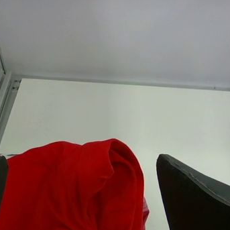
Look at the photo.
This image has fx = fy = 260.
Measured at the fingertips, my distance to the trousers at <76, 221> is 4.1 inches.
